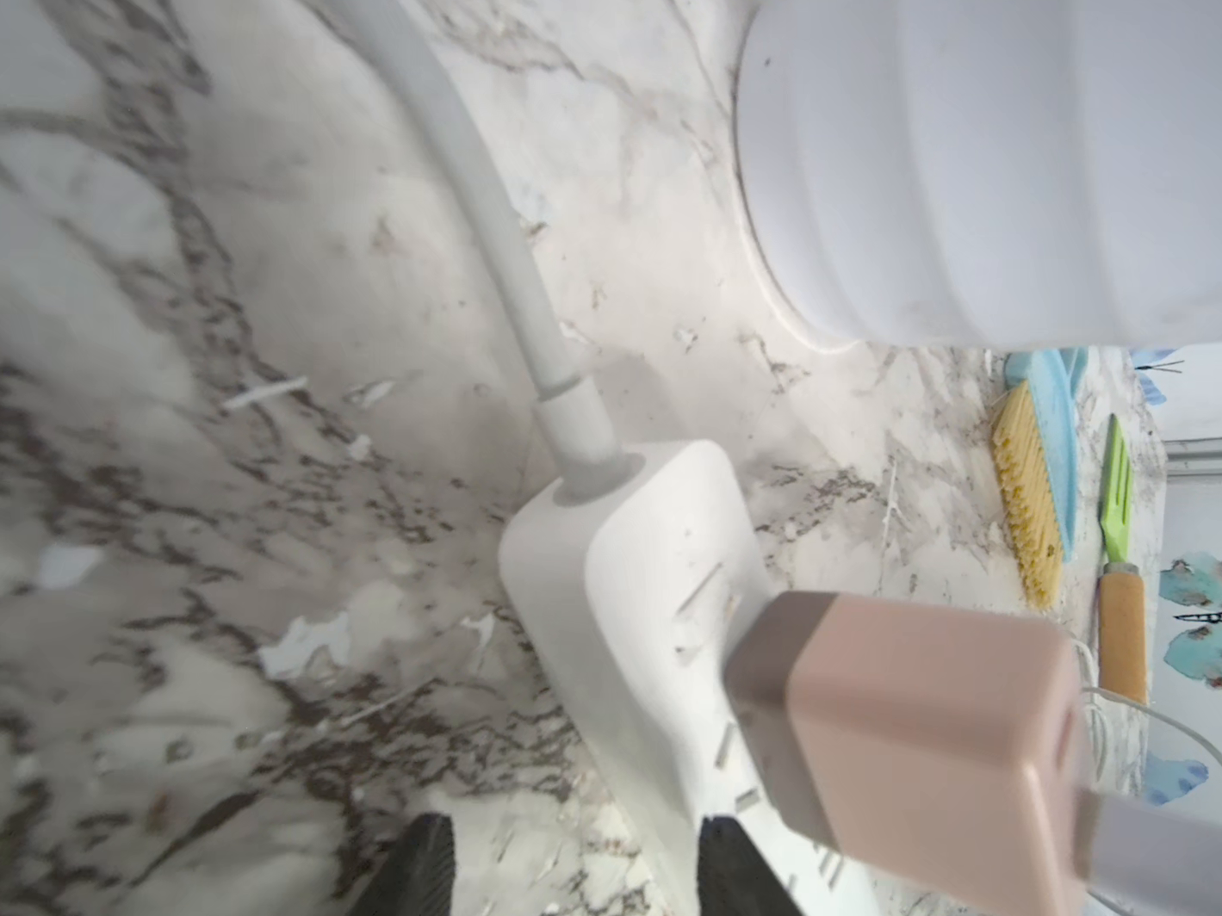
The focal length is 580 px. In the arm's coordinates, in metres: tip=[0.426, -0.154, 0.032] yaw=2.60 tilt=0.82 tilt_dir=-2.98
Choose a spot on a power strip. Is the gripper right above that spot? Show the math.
Power strip: at (629, 557)
Going straight down, the gripper lands at: (506, 795)
Gap right in the image ≈ -0.002 m
Gap up in the image ≈ 0.044 m
Image right, in the arm's axes = (cos(yaw), sin(yaw)) = (cos(2.60), sin(2.60)) = (-0.857, 0.516)
Image up, in the arm's axes = (-sin(yaw), cos(yaw)) = (-0.516, -0.857)
Move = gap right × image right + gap up × image up = -0.002 × (-0.857, 0.516) + 0.044 × (-0.516, -0.857) = (-0.021, -0.039) m
Goal = tip + move = (0.426, -0.154) + (-0.021, -0.039) = (0.405, -0.193) m
Length of the move = √((-0.021)² + (-0.039)²) = 0.044 m
Lined up (within 0.02 m)? 0.044 ≥ 0.02, so no
